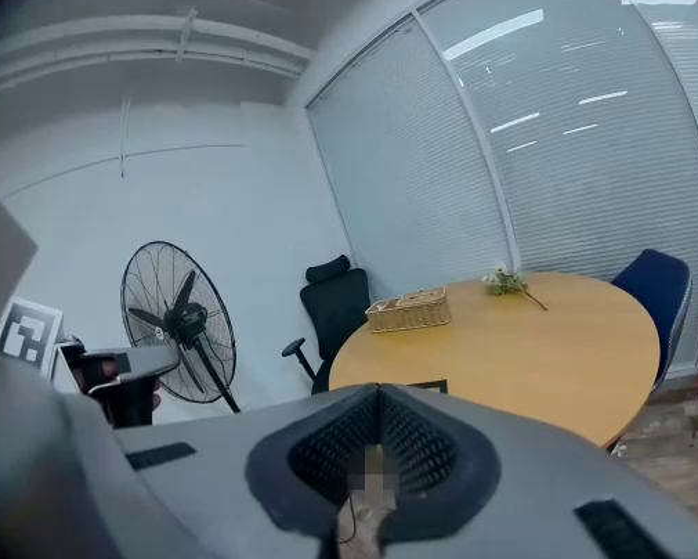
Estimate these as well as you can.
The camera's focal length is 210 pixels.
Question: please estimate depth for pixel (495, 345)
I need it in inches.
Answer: around 16.6 in

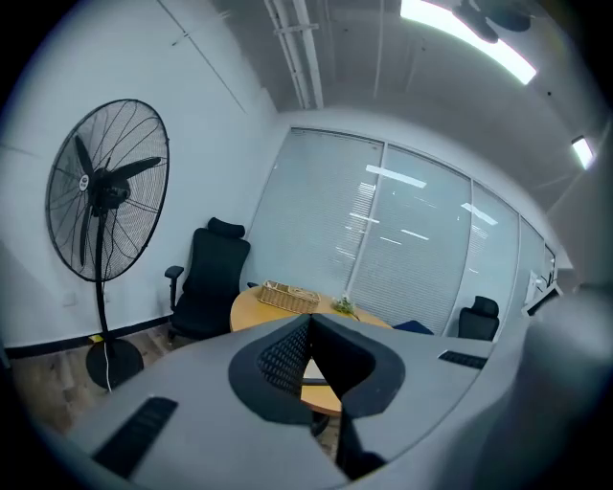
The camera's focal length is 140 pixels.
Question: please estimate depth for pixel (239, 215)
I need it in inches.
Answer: around 54.0 in

